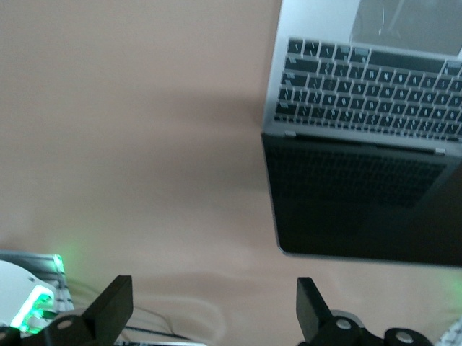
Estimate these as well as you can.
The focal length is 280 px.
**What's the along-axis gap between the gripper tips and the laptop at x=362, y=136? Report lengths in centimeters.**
Approximately 22.8 cm

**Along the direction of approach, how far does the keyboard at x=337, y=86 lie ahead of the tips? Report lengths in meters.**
Approximately 0.198 m

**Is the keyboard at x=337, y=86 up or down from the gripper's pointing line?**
Up

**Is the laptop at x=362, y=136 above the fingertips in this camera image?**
Yes

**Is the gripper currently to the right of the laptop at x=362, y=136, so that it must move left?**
No

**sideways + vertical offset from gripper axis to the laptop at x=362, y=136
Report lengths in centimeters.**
Right by 18.7 cm, then up by 9.7 cm

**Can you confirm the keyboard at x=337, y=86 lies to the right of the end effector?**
Yes

